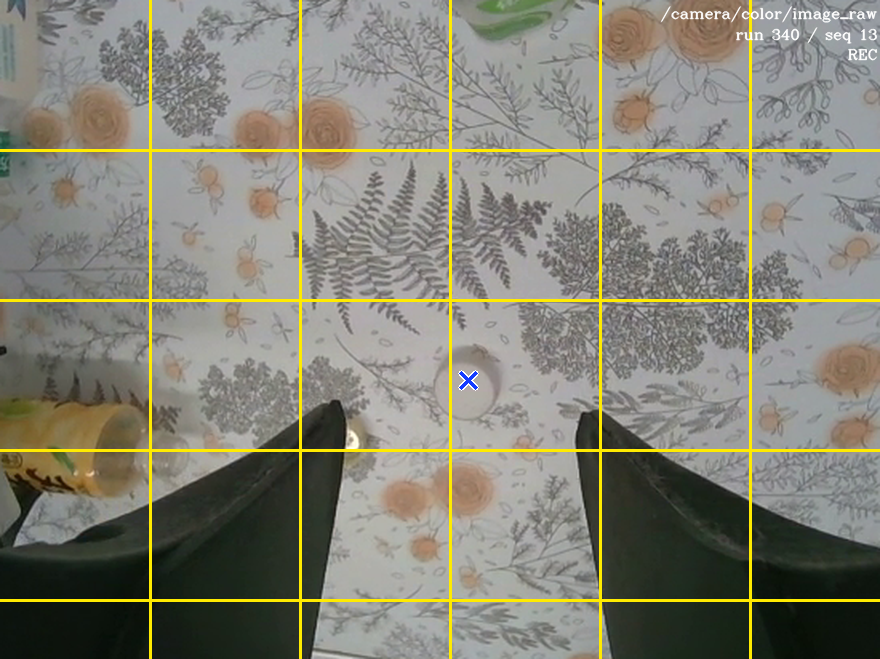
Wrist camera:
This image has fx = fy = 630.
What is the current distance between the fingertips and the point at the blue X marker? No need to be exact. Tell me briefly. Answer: Roughly 230mm.
